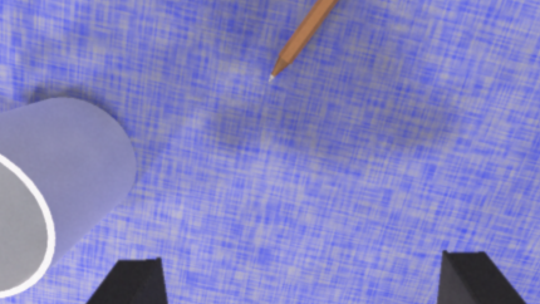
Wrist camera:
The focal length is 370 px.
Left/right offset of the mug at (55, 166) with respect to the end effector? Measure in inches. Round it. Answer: Close to 5 inches to the left.
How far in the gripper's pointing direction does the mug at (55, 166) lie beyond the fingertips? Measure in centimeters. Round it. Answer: Around 6 centimeters forward.
